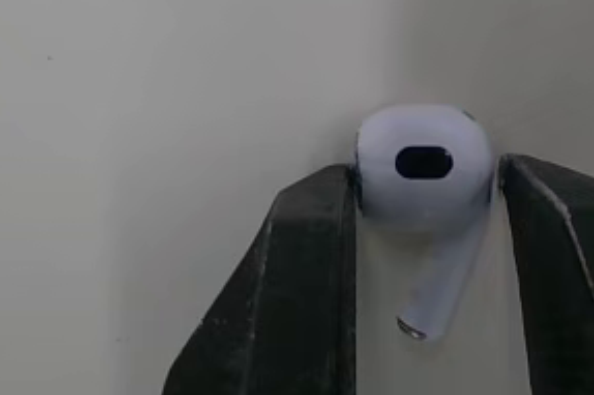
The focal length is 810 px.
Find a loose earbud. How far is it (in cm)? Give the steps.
Pixel: (423, 166)
Edge pixels: (425, 106), (425, 340)
Apparent span = 340 − 106 = 234 px
True span ≈ 3.0 cm
Distance = focal length × true span ÷ apparent span = 810 × 3.0 ÷ 234 = 10.4 cm
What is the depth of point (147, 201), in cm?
10.1
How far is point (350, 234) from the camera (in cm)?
8.0
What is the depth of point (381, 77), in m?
0.098
